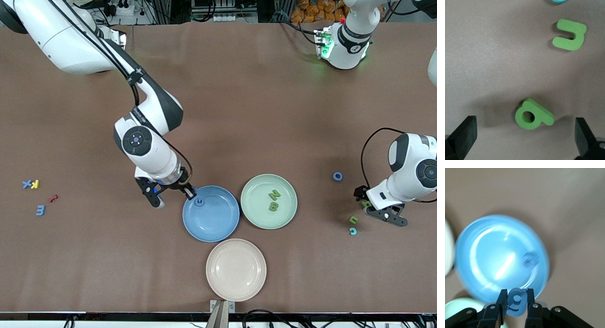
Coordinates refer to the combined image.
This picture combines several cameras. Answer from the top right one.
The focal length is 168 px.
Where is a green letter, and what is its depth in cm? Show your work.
Pixel: (533, 115)
Edges: (525, 129), (542, 106)
Size in the image = sqrt((542 - 525)^2 + (129 - 106)^2) = 29 px
True size: about 2.5 cm
Depth = focal length * true size / size in the image = 168 * 2.5 / 29 = 14.5 cm
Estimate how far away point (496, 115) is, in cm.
15.8
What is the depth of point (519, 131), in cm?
15.9
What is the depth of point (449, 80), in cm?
15.4
